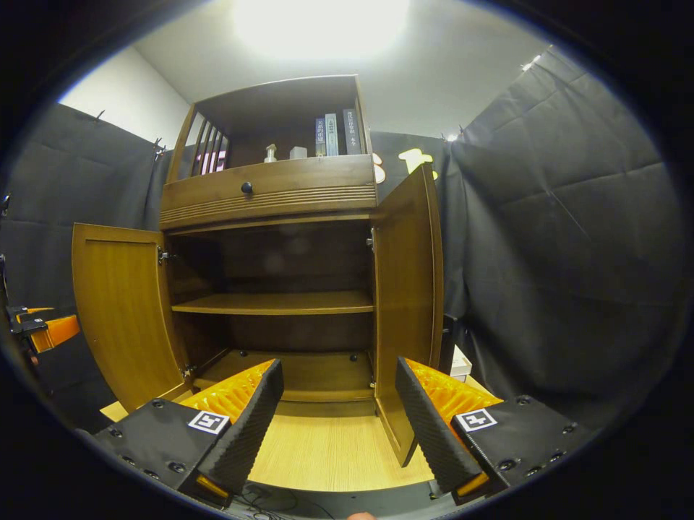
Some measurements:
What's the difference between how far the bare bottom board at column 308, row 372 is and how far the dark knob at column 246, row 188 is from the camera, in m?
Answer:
Roughly 0.185m
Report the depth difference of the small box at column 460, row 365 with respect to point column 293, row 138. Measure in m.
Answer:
Roughly -0.280m
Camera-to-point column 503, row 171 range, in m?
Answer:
Roughly 0.838m
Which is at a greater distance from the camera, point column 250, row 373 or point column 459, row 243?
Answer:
Point column 459, row 243
